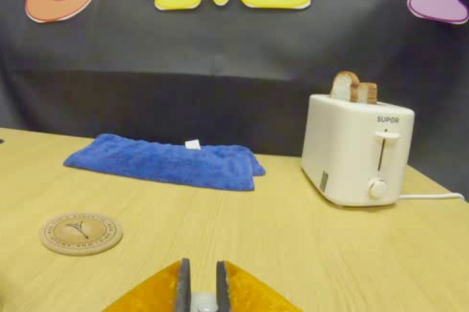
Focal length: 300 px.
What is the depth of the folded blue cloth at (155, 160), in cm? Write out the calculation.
True span ≈ 35.6 cm
Endpoints: (72, 153), (264, 170)
Span in pixels = √((264 - 72)² + (170 - 153)²) = 193 px
Distance = focal length · true span / span in pixels = 300 · 35.6 / 193 = 55.3 cm
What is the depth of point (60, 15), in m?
0.698
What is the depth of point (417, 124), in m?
0.538
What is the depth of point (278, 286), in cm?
22.4
